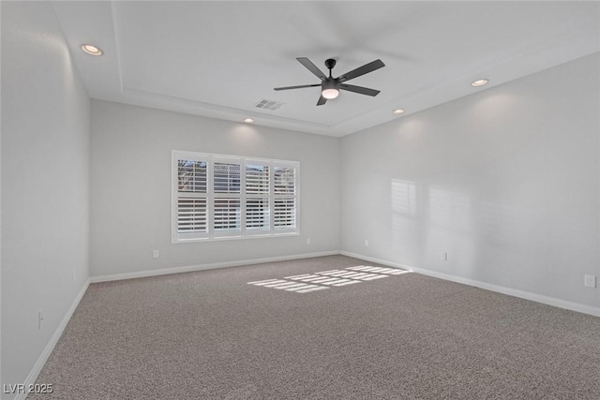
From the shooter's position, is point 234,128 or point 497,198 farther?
point 234,128

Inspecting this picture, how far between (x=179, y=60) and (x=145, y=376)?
318 centimetres

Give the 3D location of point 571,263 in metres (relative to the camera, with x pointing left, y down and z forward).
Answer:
(-3.05, 0.72, 3.25)

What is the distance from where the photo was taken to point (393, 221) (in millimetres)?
5449

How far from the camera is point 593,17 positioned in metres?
2.61

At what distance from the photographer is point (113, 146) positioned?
4438 mm

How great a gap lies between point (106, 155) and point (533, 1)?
211 inches

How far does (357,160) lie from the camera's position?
627cm

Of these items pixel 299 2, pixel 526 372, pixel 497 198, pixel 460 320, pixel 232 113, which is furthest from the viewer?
pixel 232 113

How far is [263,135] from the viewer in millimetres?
5812

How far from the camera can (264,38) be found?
2971 millimetres

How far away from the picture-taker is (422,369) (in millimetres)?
2035

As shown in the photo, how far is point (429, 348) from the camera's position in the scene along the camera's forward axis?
7.69ft

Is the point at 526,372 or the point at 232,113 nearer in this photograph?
the point at 526,372

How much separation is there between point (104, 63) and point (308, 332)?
3.64 m

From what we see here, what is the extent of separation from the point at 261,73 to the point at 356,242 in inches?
158

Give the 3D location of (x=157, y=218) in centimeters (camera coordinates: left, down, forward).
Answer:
(234, 31, 478)

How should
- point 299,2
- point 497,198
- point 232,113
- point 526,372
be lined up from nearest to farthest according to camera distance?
1. point 526,372
2. point 299,2
3. point 497,198
4. point 232,113

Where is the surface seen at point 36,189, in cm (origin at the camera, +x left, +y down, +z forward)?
(177, -7, 195)

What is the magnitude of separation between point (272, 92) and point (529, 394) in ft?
13.9

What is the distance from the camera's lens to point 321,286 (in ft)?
13.6

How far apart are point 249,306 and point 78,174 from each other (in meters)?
2.51
